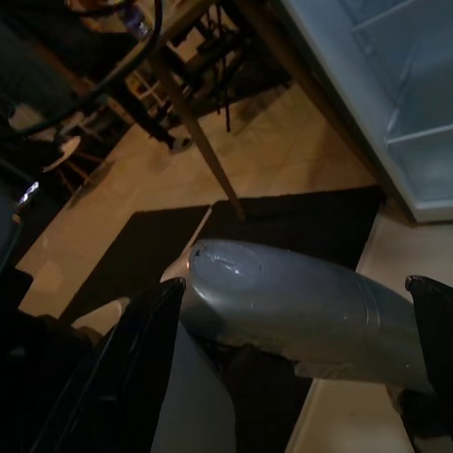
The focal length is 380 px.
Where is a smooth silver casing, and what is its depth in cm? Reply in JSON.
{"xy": [293, 306], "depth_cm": 28.9}
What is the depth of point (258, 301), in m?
0.280
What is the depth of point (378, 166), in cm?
87.1
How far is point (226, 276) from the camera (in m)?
0.287
